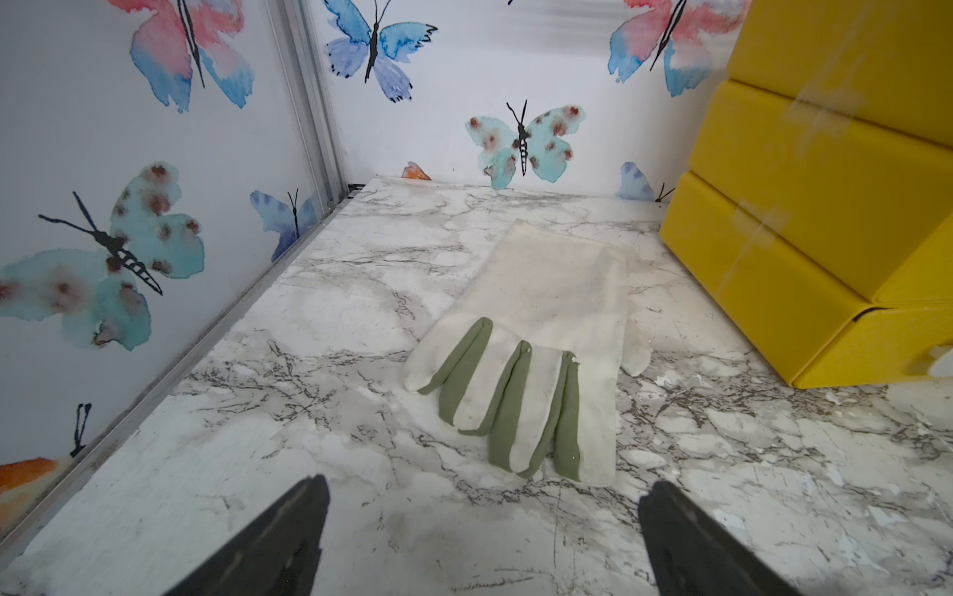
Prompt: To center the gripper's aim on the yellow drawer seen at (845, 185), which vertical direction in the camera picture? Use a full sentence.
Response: For pointing at the yellow drawer seen at (845, 185), the required shift in the wrist image is up.

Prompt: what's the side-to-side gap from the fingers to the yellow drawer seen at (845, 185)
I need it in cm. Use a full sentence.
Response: The lateral shift required before the jaws line up with the yellow drawer seen at (845, 185) is 21.8 cm right.

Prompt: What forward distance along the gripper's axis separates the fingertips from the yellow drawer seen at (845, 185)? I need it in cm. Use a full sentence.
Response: The forward distance from the fingertips along the gripper's axis to the yellow drawer seen at (845, 185) is 14.6 cm.

